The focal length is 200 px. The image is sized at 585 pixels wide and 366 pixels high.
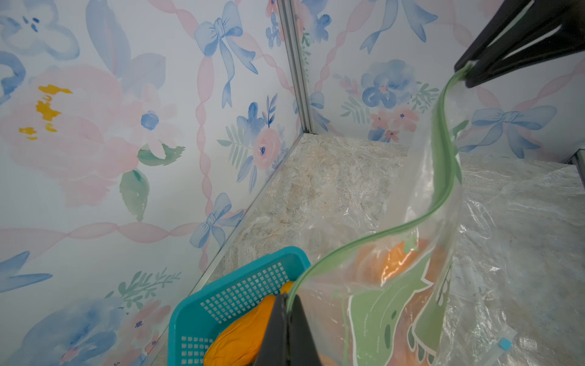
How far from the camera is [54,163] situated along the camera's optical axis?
277 mm

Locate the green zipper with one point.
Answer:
(444, 159)

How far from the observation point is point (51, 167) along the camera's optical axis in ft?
0.906

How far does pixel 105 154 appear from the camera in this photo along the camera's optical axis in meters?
0.321

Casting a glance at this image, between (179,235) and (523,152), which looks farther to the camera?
(523,152)

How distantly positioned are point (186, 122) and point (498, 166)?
2.481 ft

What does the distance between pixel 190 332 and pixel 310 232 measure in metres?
0.312

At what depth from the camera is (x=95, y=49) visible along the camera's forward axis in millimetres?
288

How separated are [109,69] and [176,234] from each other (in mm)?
301

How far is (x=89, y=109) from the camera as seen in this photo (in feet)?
0.968

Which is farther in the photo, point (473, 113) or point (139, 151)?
point (473, 113)

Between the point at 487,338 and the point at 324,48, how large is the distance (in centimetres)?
71.8

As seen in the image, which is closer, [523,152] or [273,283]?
[273,283]

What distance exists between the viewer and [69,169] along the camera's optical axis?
0.290 meters

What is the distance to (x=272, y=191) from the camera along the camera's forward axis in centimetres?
65.0

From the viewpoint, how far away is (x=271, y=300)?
1.327 feet

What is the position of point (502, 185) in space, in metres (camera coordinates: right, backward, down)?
(0.514, -0.489, -0.003)

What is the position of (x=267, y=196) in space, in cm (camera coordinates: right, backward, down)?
(-6.4, -64.3, 2.9)
